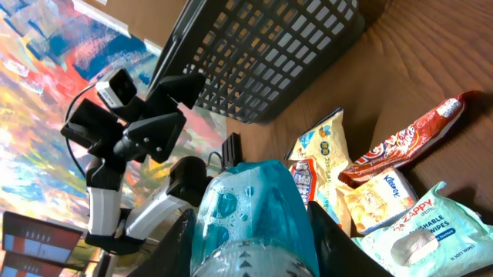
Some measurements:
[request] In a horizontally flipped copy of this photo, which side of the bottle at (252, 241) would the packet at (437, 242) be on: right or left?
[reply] Left
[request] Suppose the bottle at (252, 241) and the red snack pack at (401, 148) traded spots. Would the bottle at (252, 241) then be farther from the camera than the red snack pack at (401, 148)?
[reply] Yes
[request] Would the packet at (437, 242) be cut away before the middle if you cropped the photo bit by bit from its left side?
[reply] No
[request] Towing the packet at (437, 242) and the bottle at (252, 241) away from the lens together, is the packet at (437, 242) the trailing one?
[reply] No
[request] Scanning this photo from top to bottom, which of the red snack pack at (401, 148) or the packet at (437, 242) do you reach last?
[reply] The packet
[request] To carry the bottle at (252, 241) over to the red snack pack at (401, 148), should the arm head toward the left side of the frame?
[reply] No
